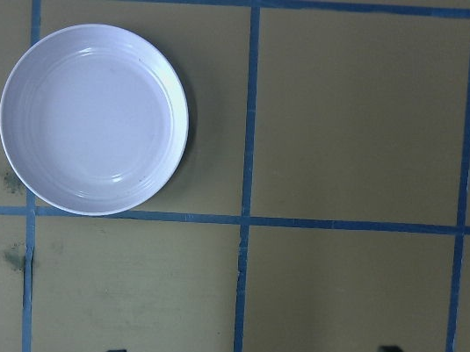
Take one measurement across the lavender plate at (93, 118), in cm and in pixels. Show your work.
True size: about 19.9 cm
Opposite edges: (94, 24), (94, 215)
Size in pixels = 215 - 24 = 191 px
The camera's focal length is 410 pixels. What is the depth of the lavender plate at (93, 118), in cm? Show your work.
Distance = focal length * true size / size in pixels = 410 * 19.9 / 191 = 42.7 cm
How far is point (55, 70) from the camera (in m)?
0.439
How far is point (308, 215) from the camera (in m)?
0.453
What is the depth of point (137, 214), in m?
0.454
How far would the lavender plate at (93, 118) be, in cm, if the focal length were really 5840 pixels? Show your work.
Distance = focal length * true size / size in pixels = 5840 * 19.9 / 191 = 608.5 cm
